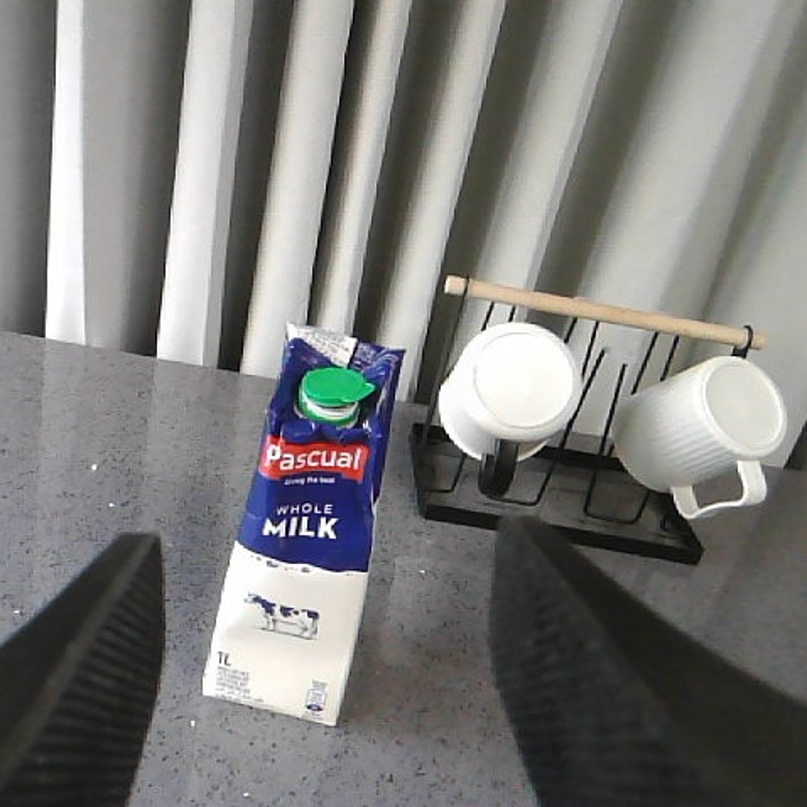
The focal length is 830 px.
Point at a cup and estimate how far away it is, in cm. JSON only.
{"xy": [711, 421], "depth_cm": 57.7}
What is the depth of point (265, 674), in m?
0.443
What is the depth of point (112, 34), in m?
0.685
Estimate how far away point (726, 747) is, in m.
0.066
